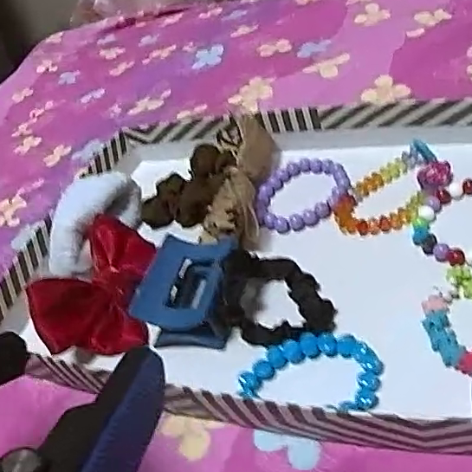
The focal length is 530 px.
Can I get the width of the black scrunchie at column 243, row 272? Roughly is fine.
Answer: approx. 63 mm
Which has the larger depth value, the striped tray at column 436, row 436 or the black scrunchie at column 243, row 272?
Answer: the black scrunchie
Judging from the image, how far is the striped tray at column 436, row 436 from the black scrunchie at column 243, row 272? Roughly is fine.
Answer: approx. 143 mm
